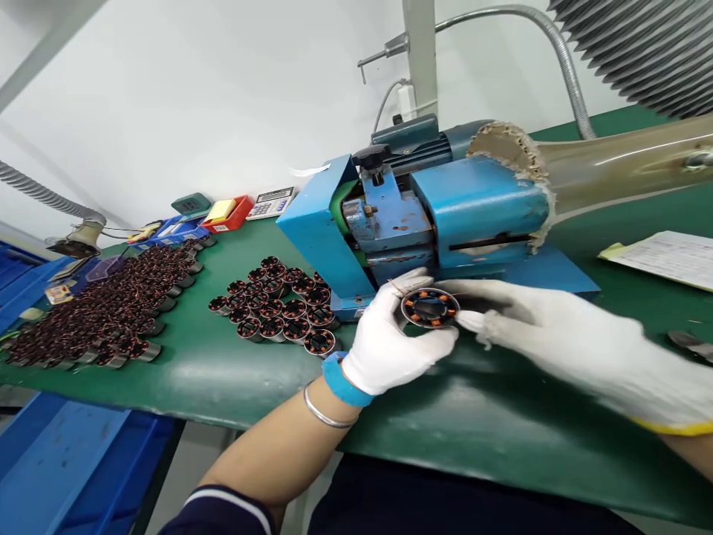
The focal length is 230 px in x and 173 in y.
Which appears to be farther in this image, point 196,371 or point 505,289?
point 196,371

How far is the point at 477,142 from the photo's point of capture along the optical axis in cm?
28.9

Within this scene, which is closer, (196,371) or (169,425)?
(196,371)

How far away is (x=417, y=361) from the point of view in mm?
202

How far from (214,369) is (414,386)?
320mm

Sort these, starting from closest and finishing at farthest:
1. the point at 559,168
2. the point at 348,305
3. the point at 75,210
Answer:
1. the point at 559,168
2. the point at 348,305
3. the point at 75,210

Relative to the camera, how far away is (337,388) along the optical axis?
0.707 feet

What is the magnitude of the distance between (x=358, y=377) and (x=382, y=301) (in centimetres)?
9.2

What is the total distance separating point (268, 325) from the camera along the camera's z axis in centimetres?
35.4

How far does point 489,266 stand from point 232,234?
0.738 metres

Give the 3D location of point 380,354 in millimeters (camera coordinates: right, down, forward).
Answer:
(19, 99, 212)

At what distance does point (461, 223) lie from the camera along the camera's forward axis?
8.57 inches

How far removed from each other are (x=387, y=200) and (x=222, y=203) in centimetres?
74.0

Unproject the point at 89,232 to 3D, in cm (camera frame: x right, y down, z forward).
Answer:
(-108.2, -19.4, 74.1)

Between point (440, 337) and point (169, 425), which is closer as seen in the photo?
point (440, 337)

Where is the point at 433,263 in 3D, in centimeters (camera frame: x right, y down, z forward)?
(7.7, -0.7, 27.2)

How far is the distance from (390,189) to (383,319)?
0.197 m

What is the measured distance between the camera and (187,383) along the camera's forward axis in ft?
1.134

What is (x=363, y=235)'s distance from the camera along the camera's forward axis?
227mm

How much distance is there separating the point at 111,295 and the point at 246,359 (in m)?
0.607

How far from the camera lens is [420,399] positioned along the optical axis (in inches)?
14.58

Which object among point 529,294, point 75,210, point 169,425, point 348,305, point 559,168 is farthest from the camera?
point 75,210

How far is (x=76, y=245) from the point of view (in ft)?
2.245
